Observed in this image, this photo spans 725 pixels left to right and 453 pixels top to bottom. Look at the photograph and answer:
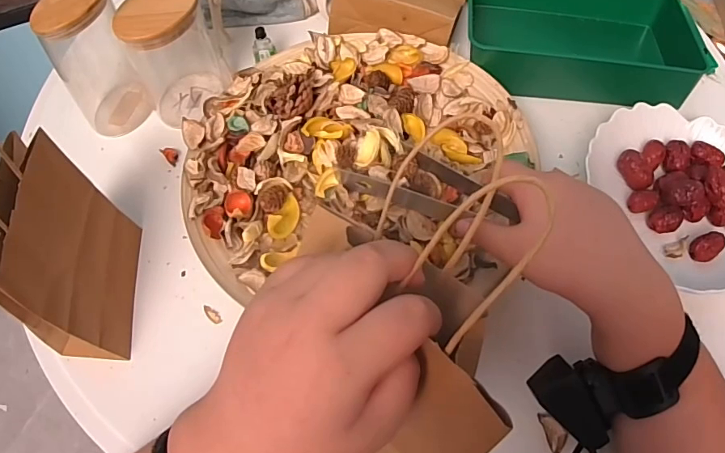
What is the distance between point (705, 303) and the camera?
1.126 ft

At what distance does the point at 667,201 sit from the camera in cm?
35.6

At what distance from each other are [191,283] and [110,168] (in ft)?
0.554

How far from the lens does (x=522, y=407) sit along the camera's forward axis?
334 millimetres

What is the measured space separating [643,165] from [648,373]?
0.669 feet

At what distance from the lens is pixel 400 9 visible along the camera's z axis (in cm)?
43.2

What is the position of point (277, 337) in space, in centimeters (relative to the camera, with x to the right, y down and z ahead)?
(-3.5, 4.5, 19.5)

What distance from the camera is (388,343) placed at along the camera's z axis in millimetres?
188

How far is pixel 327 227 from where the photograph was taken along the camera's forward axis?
273 mm

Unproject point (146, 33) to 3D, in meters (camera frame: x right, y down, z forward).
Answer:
(-0.192, -0.155, 0.377)

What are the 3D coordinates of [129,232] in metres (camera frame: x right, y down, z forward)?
(-0.207, 0.013, 0.408)

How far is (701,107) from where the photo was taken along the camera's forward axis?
0.452 meters

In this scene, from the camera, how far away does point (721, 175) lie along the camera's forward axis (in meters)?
0.344

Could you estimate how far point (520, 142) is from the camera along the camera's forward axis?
0.394 m

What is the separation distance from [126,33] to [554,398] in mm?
432
